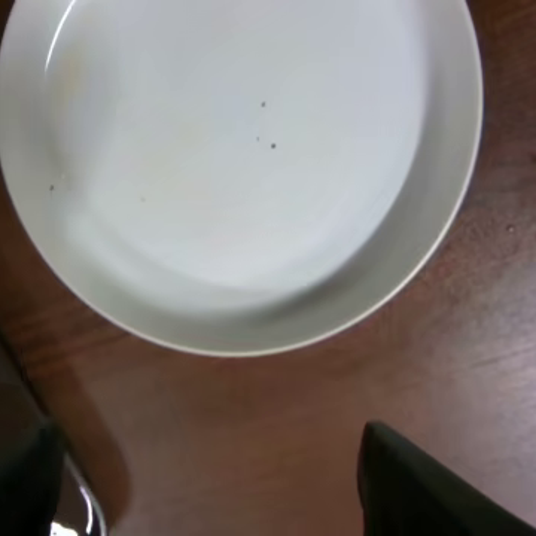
Q1. Would the gripper still be short of the plates at (234,149) after advancing 8 cm in the direction it points? (yes/no)
A1. Yes.

Q2. Should the TCP slide left or right to align with the plates at (234,149)?
A2. Right.

Q3. Hand frame: the plates at (234,149)'s up/down offset from the tool axis? Give it in centimetres.
A3. Up by 2.9 cm.

